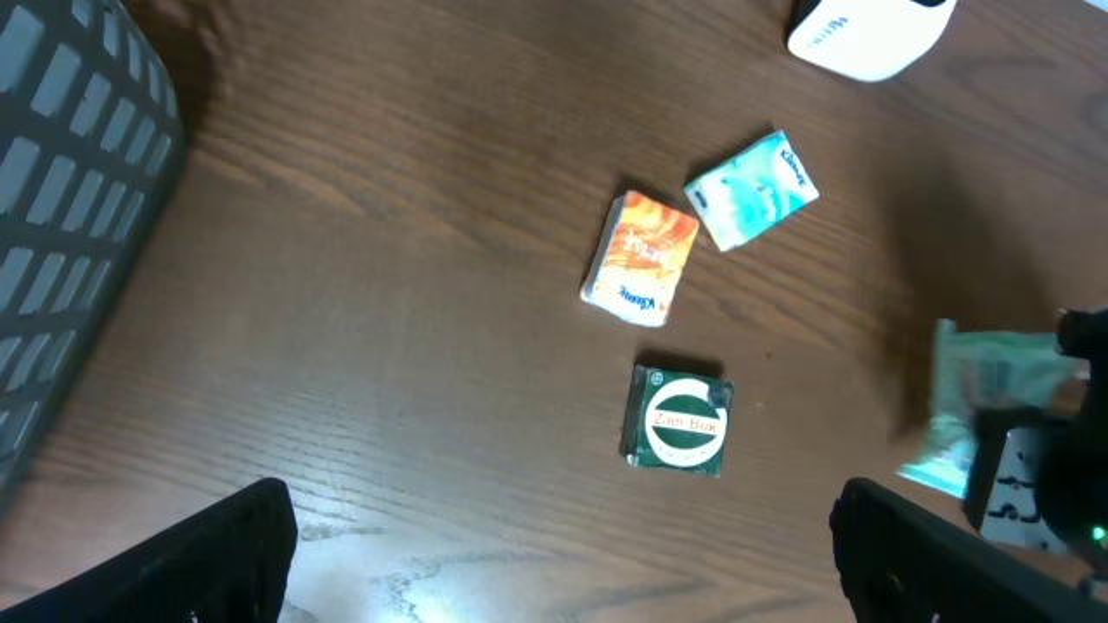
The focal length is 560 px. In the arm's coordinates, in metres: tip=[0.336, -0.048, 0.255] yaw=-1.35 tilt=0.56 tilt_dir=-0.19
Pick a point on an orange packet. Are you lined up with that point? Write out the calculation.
Orange packet: at (648, 239)
Spot straight below the gripper: (453, 388)
Gap right in the image ≈ 0.116 m
Gap up in the image ≈ 0.093 m
Image right, in the arm's axes = (cos(yaw), sin(yaw)) = (cos(-1.35), sin(-1.35)) = (0.219, -0.976)
Image up, in the arm's axes = (-sin(yaw), cos(yaw)) = (0.976, 0.219)
Move = gap right × image right + gap up × image up = 0.116 × (0.219, -0.976) + 0.093 × (0.976, 0.219) = (0.116, -0.093) m
Goal = tip + move = (0.336, -0.048) + (0.116, -0.093) = (0.452, -0.141) m
Length of the move = √(0.116² + (-0.093)²) = 0.149 m
Lined up (within 0.02 m)? 0.149 ≥ 0.02, so no
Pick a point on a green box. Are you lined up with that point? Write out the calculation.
Green box: at (679, 404)
Spot straight below the gripper: (453, 388)
Gap right in the image ≈ 0.140 m
Gap up in the image ≈ -0.010 m
Image right, in the arm's axes = (cos(yaw), sin(yaw)) = (cos(-1.35), sin(-1.35)) = (0.219, -0.976)
Image up, in the arm's axes = (-sin(yaw), cos(yaw)) = (0.976, 0.219)
Move = gap right × image right + gap up × image up = 0.140 × (0.219, -0.976) + (-0.010) × (0.976, 0.219) = (0.021, -0.139) m
Goal = tip + move = (0.336, -0.048) + (0.021, -0.139) = (0.357, -0.187) m
Length of the move = √(0.021² + (-0.139)²) = 0.141 m
Lined up (within 0.02 m)? 0.141 ≥ 0.02, so no
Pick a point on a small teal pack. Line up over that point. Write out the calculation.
Small teal pack: at (755, 189)
Spot straight below the gripper: (453, 388)
Gap right in the image ≈ 0.190 m
Gap up in the image ≈ 0.130 m
Image right, in the arm's axes = (cos(yaw), sin(yaw)) = (cos(-1.35), sin(-1.35)) = (0.219, -0.976)
Image up, in the arm's axes = (-sin(yaw), cos(yaw)) = (0.976, 0.219)
Move = gap right × image right + gap up × image up = 0.190 × (0.219, -0.976) + 0.130 × (0.976, 0.219) = (0.168, -0.157) m
Goal = tip + move = (0.336, -0.048) + (0.168, -0.157) = (0.504, -0.205) m
Length of the move = √(0.168² + (-0.157)²) = 0.230 m
Lined up before moving (within 0.02 m)? 0.230 ≥ 0.02, so no
